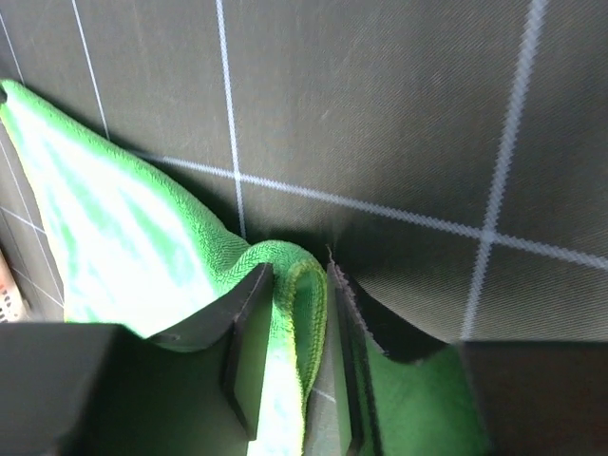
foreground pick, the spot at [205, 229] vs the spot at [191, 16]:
The spot at [191, 16].
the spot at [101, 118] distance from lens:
22 centimeters.
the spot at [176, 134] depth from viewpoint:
18 centimeters.
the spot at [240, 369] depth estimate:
8 centimeters.
